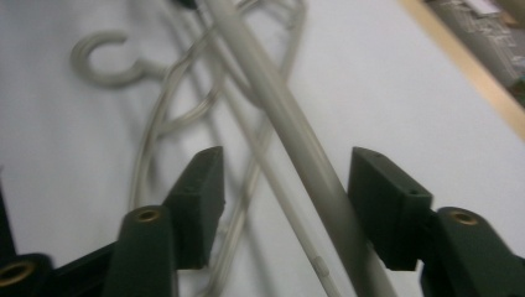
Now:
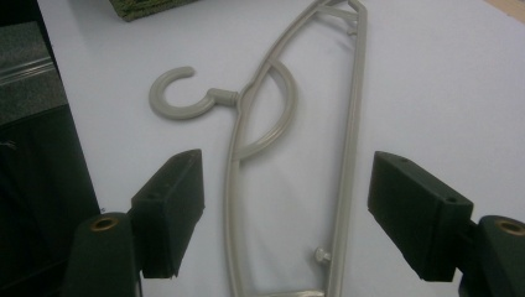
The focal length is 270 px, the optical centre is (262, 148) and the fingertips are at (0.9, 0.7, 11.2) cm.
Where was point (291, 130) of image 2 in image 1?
[213, 112]
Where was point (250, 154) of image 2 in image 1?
[170, 129]
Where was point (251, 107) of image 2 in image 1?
[179, 84]
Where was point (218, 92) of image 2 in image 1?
[148, 63]
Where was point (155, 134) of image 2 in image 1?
[74, 97]
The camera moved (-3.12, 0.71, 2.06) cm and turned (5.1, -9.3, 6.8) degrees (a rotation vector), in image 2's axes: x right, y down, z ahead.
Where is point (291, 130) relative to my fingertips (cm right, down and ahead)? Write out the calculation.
In image 1: (213, 112)
Lens distortion: small
With the camera's turn undone = (213, 112) rotated by (-5.1, 9.3, -6.8) degrees = (255, 140)
Shift in x = 255 − 291 = -36 px
Pixels from centre = 255 − 262 = -7 px
Depth = (focal length × move right − pixels from centre × move ahead) / shift = (270 × (-3.12) − (-7) × 2.06) / (-36) = (-842.4 − (-14.42)) / (-36) = -827.98 / (-36) = 23.0 cm
Right of the camera = (x − centre x) × depth / focal length = (291 − 262) × 23.0 / 270 = 2.5 cm
Down from the camera = (y − centre y) × depth / focal length = (130 − 148) × 23.0 / 270 = -1.5 cm
Offset = (right, down, depth) − fingertips = (2.5, -1.5, 23.0) − (0.9, 0.7, 11.2) = (1.6, -2.2, 11.8) cm
Between the fingers? no
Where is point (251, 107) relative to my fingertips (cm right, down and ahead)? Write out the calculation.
In image 1: (179, 84)
Lens distortion: small
With the camera's turn undone = (179, 84) rotated by (-5.1, 9.3, -6.8) degrees = (221, 118)
Shift in x = 221 − 251 = -30 px
Pixels from centre = 221 − 262 = -41 px
Depth = (focal length × move right − pixels from centre × move ahead) / shift = (270 × (-3.12) − (-41) × 2.06) / (-30) = (-842.4 − (-84.46)) / (-30) = -757.94 / (-30) = 25.3 cm
Right of the camera = (x − centre x) × depth / focal length = (251 − 262) × 25.3 / 270 = -1.0 cm
Down from the camera = (y − centre y) × depth / focal length = (107 − 148) × 25.3 / 270 = -3.8 cm
Offset = (right, down, depth) − fingertips = (-1.0, -3.8, 25.3) − (0.9, 0.7, 11.2) = (-1.9, -4.5, 14.1) cm
Between the fingers? no
